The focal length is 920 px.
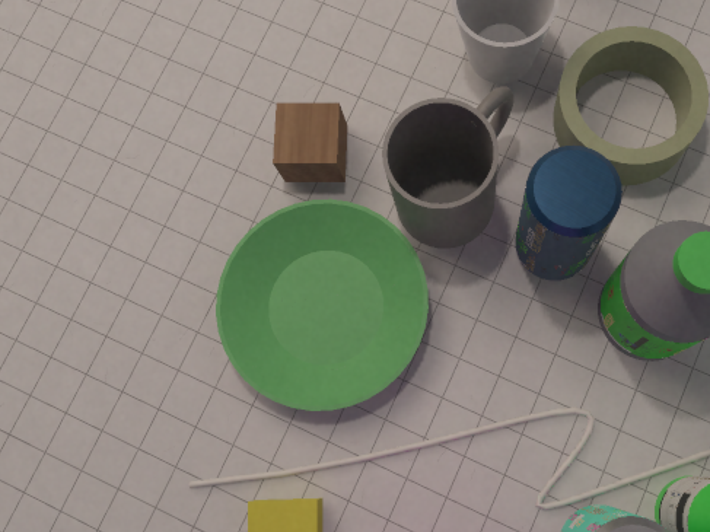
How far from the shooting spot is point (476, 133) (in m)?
0.57

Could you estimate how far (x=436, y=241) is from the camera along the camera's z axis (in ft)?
2.02

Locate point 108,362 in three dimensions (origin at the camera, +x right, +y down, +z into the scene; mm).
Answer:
(-169, 66, 649)

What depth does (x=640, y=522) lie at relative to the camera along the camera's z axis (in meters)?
0.46

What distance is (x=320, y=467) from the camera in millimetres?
612

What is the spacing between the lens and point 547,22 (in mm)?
573

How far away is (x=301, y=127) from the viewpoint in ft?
2.04

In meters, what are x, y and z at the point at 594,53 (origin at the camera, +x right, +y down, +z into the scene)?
(0.160, -0.143, 0.602)

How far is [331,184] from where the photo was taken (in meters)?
0.66

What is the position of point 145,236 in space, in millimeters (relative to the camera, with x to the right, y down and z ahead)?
(-149, -21, 665)

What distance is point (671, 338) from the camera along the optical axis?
50.1 cm

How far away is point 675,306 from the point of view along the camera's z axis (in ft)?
1.57
